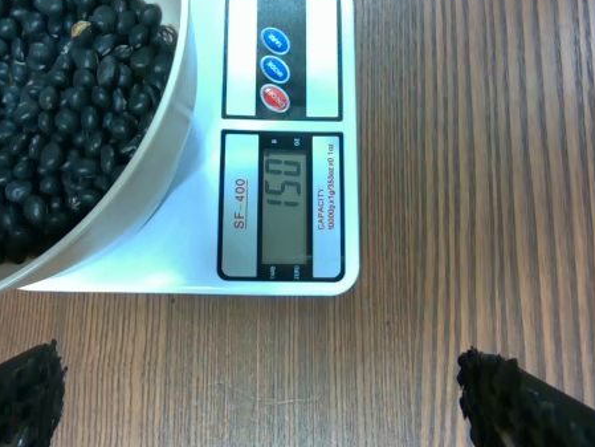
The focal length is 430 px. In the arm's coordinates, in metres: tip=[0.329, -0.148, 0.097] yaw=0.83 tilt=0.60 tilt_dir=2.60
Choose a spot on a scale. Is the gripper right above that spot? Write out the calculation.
Scale: at (249, 232)
Going straight down, the gripper lands at: (301, 323)
Gap right in the picture ≈ -0.022 m
Gap up in the picture ≈ 0.040 m
Picture right, in the arm's axes = (cos(yaw), sin(yaw)) = (cos(0.83), sin(0.83)) = (0.675, 0.738)
Picture up, in the arm's axes = (-sin(yaw), cos(yaw)) = (-0.738, 0.675)
Move = gap right × picture right + gap up × picture up = -0.022 × (0.675, 0.738) + 0.040 × (-0.738, 0.675) = (-0.044, 0.011) m
New position = tip + move = (0.329, -0.148) + (-0.044, 0.011) = (0.285, -0.137) m
Distance to move = √((-0.044)² + 0.011²) = 0.045 m
Lined up (within 0.02 m)? 0.045 ≥ 0.02, so no
